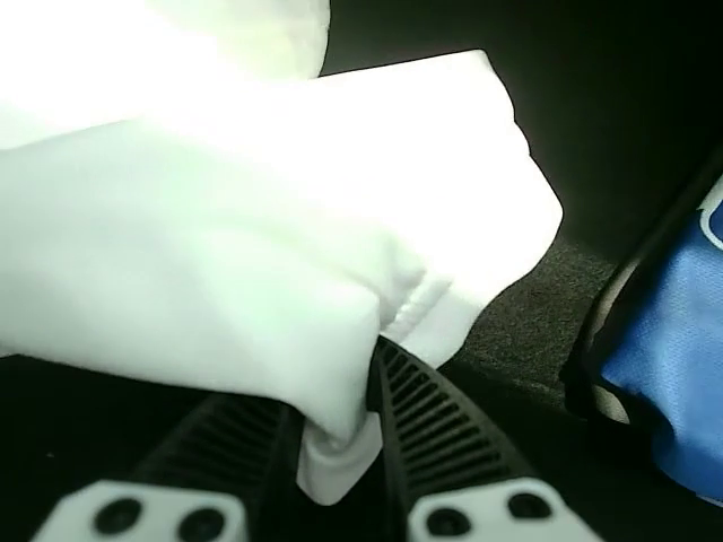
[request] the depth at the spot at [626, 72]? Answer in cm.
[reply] 21.5 centimeters
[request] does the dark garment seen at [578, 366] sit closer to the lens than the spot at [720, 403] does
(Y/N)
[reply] N
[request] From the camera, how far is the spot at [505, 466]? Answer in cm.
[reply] 8.8 centimeters
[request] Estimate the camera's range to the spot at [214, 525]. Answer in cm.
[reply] 7.4 centimeters
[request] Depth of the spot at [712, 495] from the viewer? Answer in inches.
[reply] 7.6 inches
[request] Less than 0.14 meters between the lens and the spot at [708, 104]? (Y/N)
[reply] N
